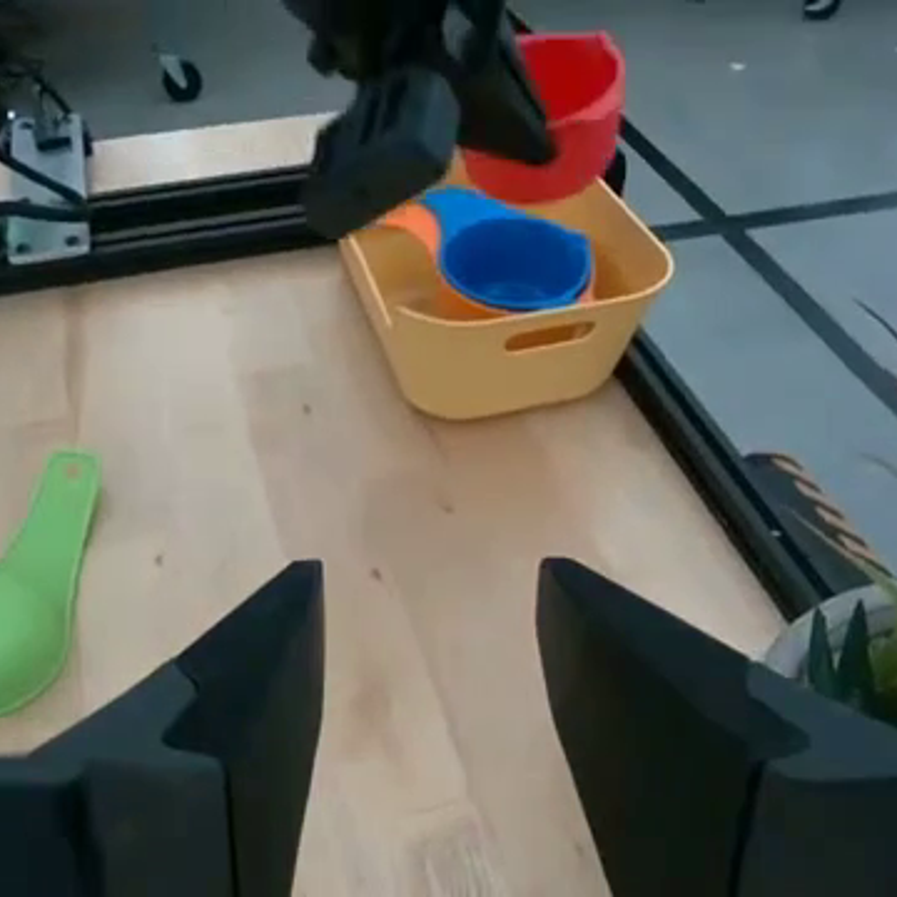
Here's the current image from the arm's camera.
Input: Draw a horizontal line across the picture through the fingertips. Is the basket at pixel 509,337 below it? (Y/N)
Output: N.
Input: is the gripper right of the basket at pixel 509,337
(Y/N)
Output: N
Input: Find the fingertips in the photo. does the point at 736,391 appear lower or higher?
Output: The point at 736,391 is higher in the photo.
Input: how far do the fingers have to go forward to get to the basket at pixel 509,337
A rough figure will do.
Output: 28 cm from the fingertips.
